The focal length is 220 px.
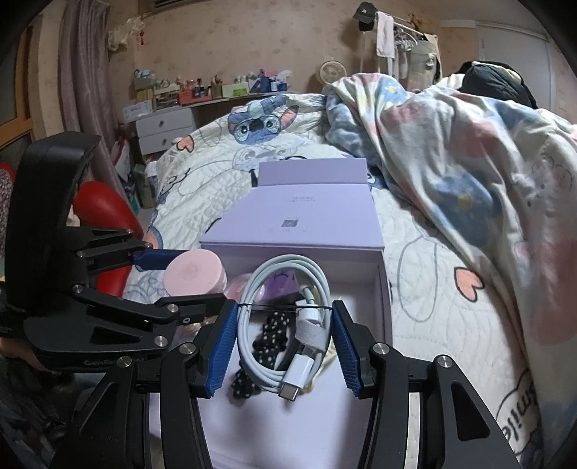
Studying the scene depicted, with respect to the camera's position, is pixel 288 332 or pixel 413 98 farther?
pixel 413 98

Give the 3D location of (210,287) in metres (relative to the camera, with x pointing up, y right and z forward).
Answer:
(-0.037, -0.054, 0.147)

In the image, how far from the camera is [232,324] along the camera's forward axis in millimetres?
99

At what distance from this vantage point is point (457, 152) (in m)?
0.299

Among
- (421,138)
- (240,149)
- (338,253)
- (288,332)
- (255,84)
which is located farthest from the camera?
(255,84)

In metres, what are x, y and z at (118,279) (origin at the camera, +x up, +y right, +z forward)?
(-0.134, -0.541, 0.552)

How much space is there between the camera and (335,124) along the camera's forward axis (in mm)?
607

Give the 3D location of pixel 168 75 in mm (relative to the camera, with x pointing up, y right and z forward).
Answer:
(1292, -942, 1267)

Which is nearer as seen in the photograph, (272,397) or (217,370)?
(217,370)

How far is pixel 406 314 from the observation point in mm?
211

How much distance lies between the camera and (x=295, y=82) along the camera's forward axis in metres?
1.557

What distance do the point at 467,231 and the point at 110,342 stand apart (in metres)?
0.415

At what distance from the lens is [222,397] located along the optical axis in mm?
164

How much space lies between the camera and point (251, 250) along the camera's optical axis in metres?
0.259

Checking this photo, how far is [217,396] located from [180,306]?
115mm

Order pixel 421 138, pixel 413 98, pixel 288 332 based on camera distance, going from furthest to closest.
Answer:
pixel 413 98
pixel 421 138
pixel 288 332

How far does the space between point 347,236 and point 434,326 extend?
14.5 centimetres

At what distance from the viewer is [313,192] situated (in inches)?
15.01

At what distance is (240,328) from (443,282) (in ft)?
0.853

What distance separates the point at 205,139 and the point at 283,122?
10.48 inches

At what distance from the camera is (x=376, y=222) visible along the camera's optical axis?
263mm

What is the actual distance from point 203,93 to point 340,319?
1.838 meters

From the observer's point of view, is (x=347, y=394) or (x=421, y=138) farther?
(x=421, y=138)
